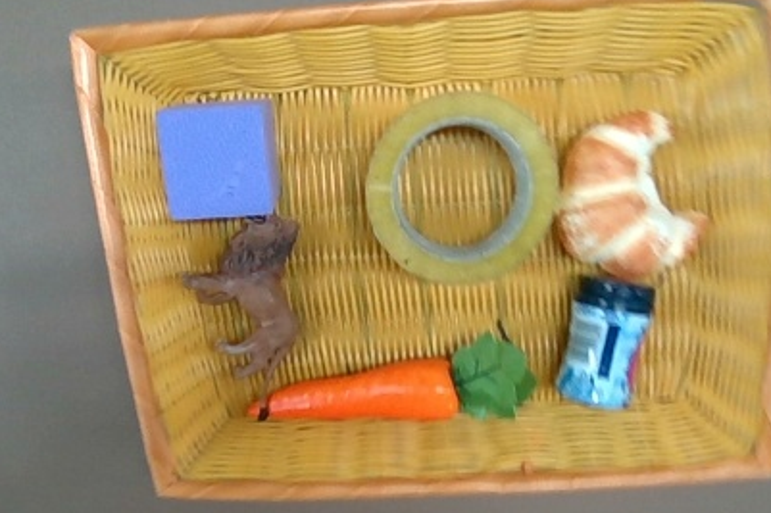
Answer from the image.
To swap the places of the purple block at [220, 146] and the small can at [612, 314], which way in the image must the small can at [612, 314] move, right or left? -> left
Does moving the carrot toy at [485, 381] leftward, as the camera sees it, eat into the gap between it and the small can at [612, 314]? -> no
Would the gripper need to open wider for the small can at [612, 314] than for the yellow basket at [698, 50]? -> no
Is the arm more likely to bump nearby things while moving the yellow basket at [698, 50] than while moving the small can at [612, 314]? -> yes
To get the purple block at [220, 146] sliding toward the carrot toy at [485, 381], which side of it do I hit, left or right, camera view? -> left
